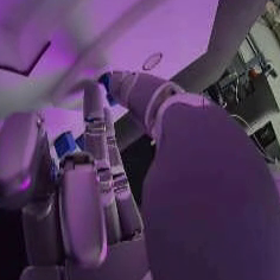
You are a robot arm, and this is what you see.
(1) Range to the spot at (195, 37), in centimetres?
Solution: Roughly 15.8 cm.
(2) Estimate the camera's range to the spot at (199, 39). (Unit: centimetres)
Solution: Roughly 16.9 cm.
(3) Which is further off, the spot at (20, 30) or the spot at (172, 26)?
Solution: The spot at (172, 26).
